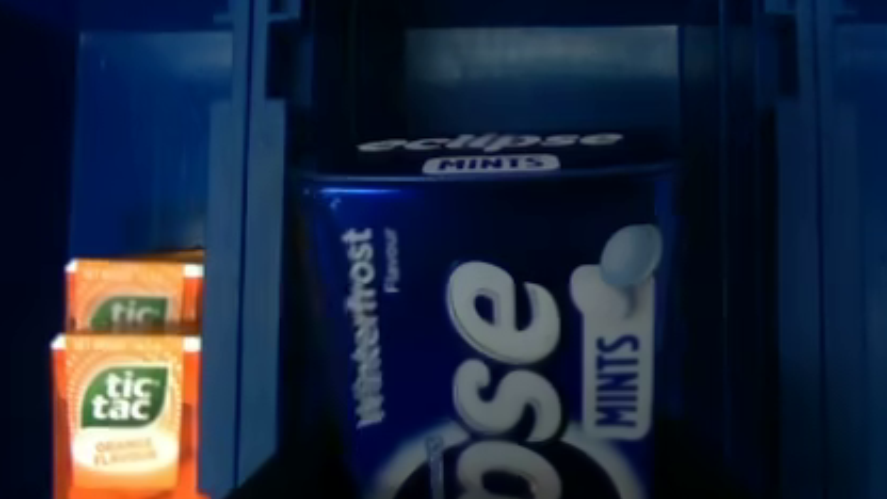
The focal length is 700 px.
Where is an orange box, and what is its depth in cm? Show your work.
Location: (131, 297)
Edge pixels: (134, 261), (134, 331)
Size in the image = 331 - 261 = 70 px
Real size ≈ 1.7 cm
Depth = focal length × real size / size in the image = 700 × 1.7 / 70 = 17.0 cm
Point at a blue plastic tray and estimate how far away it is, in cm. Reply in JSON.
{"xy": [41, 1], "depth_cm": 17.9}
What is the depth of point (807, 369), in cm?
11.4
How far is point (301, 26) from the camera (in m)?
0.132
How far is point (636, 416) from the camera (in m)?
0.084
